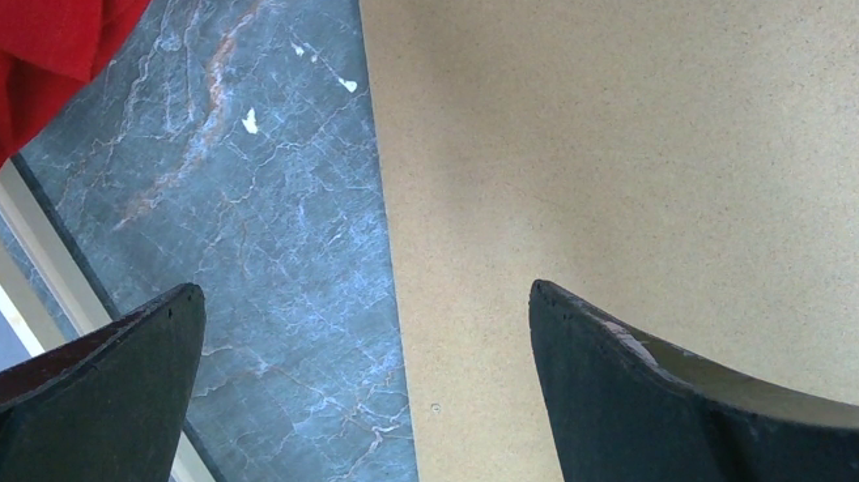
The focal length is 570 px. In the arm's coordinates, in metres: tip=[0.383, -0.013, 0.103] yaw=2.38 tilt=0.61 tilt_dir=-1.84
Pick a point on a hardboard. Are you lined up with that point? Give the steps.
Hardboard: at (645, 60)
Spot straight below the gripper: (435, 196)
Error right in the picture: about 0.071 m
Error up in the picture: about 0.055 m
Picture right, in the arm's axes = (cos(yaw), sin(yaw)) = (cos(2.38), sin(2.38)) = (-0.724, 0.690)
Picture up, in the arm's axes = (-sin(yaw), cos(yaw)) = (-0.690, -0.724)
Move = error right * picture right + error up * picture up = 0.071 * (-0.724, 0.690) + 0.055 * (-0.690, -0.724) = (-0.089, 0.009) m
Target = tip + move = (0.383, -0.013) + (-0.089, 0.009) = (0.294, -0.004) m
Distance to move = sqrt((-0.089)^2 + 0.009^2) = 0.089 m
Lined up (within 0.02 m)? 0.089 >= 0.02, so no
